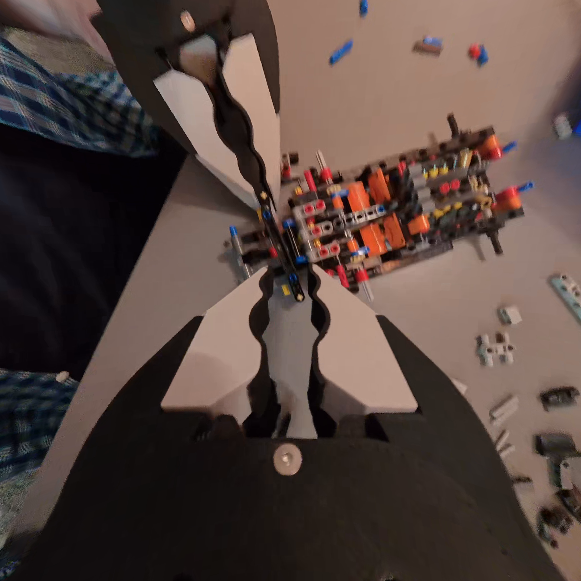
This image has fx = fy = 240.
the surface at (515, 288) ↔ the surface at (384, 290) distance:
107 millimetres
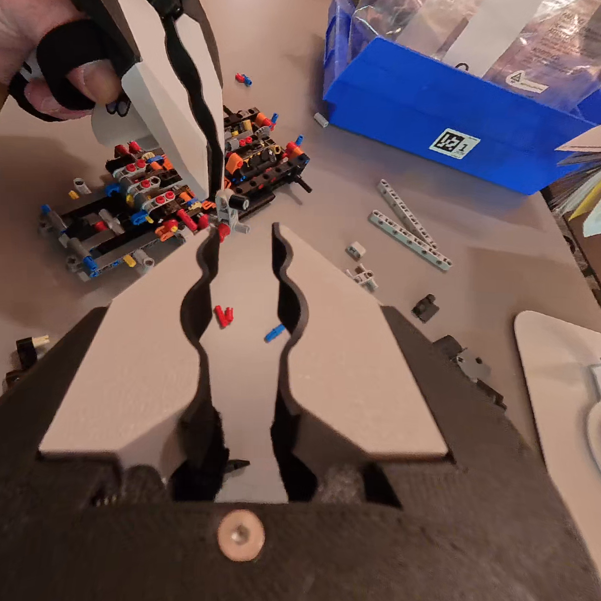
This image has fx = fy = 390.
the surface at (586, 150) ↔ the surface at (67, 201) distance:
398 millimetres
